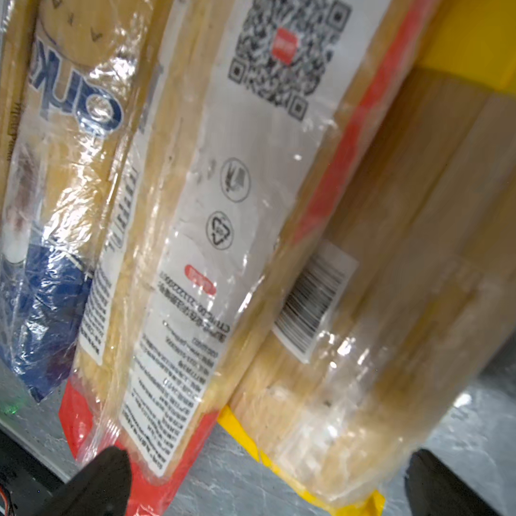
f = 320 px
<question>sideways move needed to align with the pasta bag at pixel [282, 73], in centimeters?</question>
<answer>Right by 0.5 cm.</answer>
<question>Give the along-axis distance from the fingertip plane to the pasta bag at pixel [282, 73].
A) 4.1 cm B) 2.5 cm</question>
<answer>B</answer>
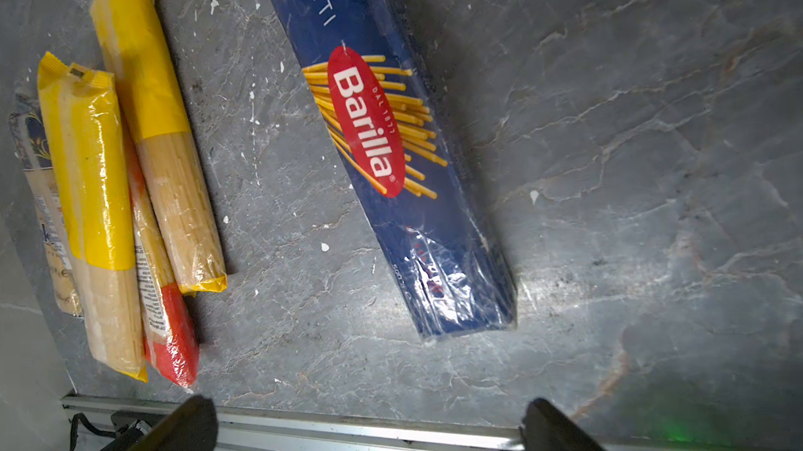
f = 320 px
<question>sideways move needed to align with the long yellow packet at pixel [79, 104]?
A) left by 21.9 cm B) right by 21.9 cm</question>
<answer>A</answer>
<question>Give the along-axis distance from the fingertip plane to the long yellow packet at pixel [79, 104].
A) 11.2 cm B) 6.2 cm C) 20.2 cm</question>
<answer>C</answer>
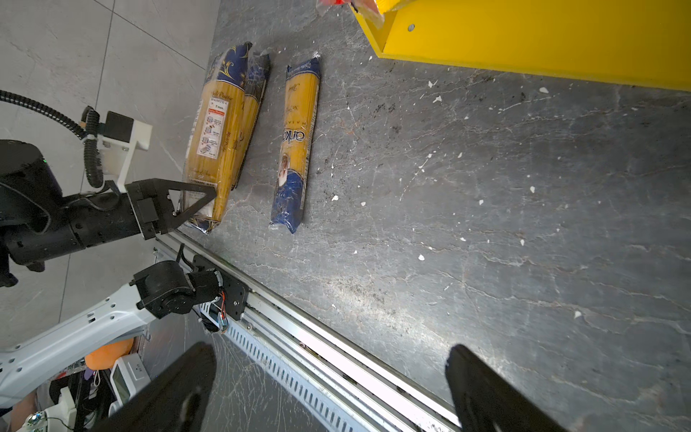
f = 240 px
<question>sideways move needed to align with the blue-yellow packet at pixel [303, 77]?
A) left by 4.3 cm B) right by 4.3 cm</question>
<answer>A</answer>
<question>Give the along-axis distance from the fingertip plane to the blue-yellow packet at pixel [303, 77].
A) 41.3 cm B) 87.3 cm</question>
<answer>A</answer>
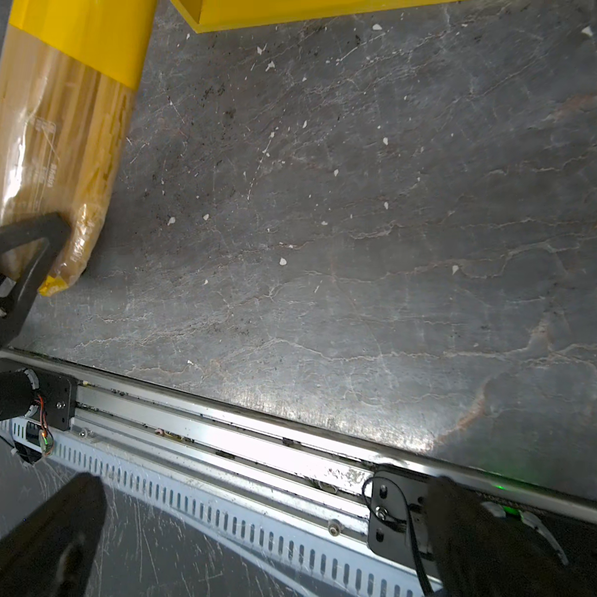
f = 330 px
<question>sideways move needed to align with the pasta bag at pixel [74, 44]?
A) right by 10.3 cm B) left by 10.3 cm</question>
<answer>B</answer>
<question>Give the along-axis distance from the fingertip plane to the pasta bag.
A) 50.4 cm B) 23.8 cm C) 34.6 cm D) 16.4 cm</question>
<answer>D</answer>
